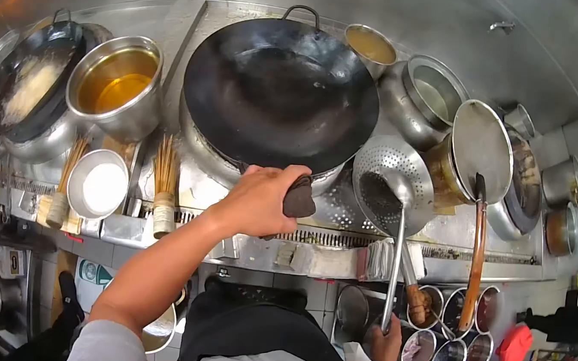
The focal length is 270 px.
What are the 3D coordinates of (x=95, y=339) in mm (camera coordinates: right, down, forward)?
(-213, 170, 193)

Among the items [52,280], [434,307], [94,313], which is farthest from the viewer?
[52,280]

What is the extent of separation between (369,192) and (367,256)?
0.178m

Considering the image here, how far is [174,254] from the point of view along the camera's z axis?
0.303 metres

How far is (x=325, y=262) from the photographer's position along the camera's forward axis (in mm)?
619

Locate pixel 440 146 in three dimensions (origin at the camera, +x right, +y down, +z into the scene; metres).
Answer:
(0.439, -0.108, 0.671)

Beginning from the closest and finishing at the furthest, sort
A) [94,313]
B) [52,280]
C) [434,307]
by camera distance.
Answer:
[94,313] → [434,307] → [52,280]

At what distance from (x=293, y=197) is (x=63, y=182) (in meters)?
0.629

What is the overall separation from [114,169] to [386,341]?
0.747 m

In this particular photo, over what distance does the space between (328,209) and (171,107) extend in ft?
1.845

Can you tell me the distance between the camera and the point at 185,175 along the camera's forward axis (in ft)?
2.204

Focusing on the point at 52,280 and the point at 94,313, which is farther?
the point at 52,280

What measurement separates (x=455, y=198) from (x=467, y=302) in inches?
11.17

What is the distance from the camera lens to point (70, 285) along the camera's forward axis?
1.087m

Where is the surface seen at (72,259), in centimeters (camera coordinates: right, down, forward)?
(-130.7, 43.4, 114.0)

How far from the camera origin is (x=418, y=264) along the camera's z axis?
58.9 cm

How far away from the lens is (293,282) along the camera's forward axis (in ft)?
4.491

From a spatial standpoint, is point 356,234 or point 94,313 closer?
point 94,313

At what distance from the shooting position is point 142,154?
65.7 cm

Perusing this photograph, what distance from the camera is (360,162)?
68.2 cm

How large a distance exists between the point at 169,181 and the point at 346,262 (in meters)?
0.480

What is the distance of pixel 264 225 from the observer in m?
0.350
